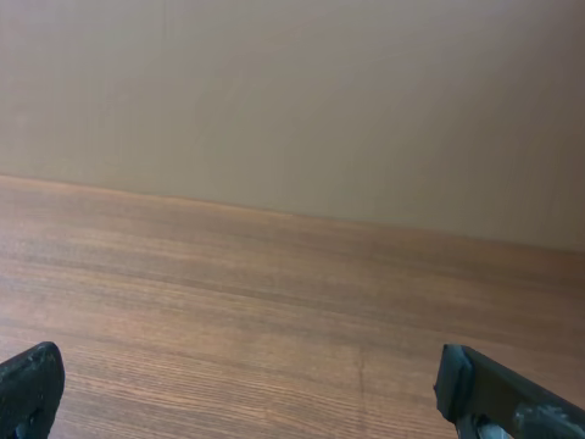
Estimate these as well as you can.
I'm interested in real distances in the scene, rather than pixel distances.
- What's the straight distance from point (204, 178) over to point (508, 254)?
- 47.1 cm
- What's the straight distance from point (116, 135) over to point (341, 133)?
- 34.7 cm
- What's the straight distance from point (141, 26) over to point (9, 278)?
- 37.0 cm
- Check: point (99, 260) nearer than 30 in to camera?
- Yes
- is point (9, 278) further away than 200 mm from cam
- Yes
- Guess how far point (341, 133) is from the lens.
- 58.5 cm
